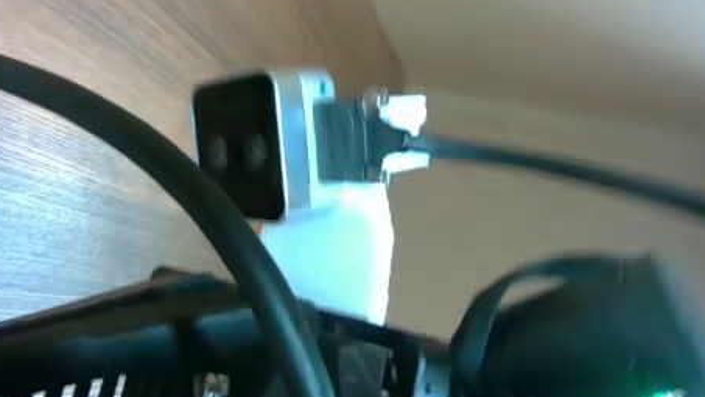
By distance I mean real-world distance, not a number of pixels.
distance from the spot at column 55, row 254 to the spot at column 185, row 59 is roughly 0.19m
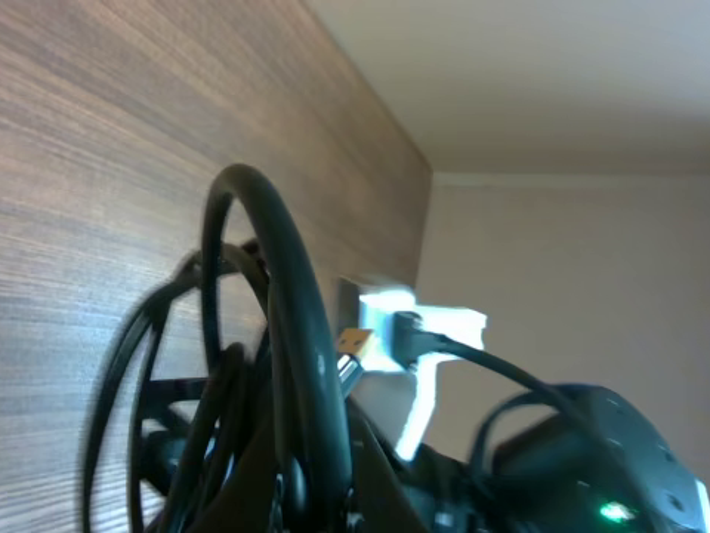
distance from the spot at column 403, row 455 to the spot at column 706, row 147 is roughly 0.82m
